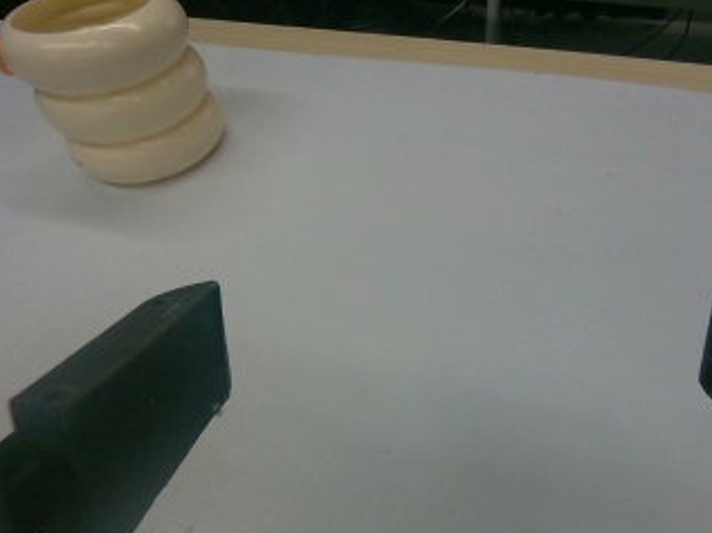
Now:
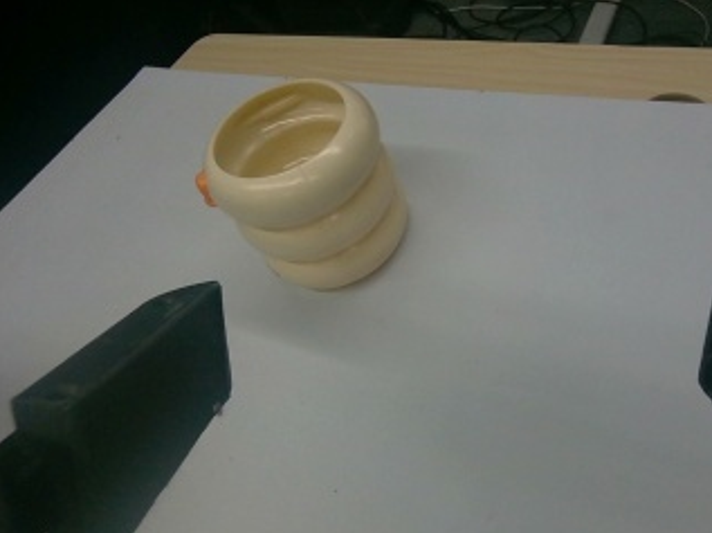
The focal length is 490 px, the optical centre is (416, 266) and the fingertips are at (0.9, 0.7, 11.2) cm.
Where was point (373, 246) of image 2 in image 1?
[179, 142]
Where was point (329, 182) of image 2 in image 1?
[125, 53]
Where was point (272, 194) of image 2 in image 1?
[65, 55]
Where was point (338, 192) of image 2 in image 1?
[135, 66]
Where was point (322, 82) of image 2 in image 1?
out of view
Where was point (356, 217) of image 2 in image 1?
[158, 102]
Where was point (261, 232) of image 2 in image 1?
[56, 103]
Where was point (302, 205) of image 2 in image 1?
[95, 71]
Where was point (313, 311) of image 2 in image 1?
[113, 205]
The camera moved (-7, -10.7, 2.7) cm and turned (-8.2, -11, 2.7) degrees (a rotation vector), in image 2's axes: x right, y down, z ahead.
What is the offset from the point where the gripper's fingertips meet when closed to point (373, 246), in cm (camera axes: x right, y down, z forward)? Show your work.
In image 1: (179, 142)
Lens distortion: small
Without the rotation = (179, 142) rotated by (8.2, 11, -2.7) degrees = (272, 85)
Parallax in y = 85 - 246 = -161 px
Pixels from centre = 85 - 266 = -181 px
Depth = (focal length * move down - pixels from centre * move ahead) / parallax = (490 * (-10.7) - (-181) * 2.7) / (-161) = (-5243 - (-488.7)) / (-161) = -4754.3 / (-161) = 29.5 cm
Right of the camera = (x - centre x) * depth / focal length = (373 - 416) * 29.5 / 490 = -2.6 cm
Down from the camera = (y - centre y) * depth / focal length = (246 - 266) * 29.5 / 490 = -1.2 cm
From the fingertips = (right, down, depth) - fingertips = (-2.6, -1.2, 29.5) - (0.9, 0.7, 11.2) = (-3.5, -1.9, 18.3) cm
Between the fingers? no
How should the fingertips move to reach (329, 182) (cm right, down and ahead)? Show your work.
In image 1: (125, 53)
Lens distortion: small
Without the rotation = (125, 53) rotated by (8.2, 11, -2.7) degrees = (215, 0)
Parallax in y = 0 - 182 = -182 px
Pixels from centre = 0 - 266 = -266 px
Depth = (focal length * move down - pixels from centre * move ahead) / parallax = (490 * (-10.7) - (-266) * 2.7) / (-182) = (-5243 - (-718.2)) / (-182) = -4524.8 / (-182) = 24.9 cm
Right of the camera = (x - centre x) * depth / focal length = (329 - 416) * 24.9 / 490 = -4.4 cm
Down from the camera = (y - centre y) * depth / focal length = (182 - 266) * 24.9 / 490 = -4.3 cm
From the fingertips = (right, down, depth) - fingertips = (-4.4, -4.3, 24.9) - (0.9, 0.7, 11.2) = (-5.3, -5.0, 13.7) cm
Between the fingers? no
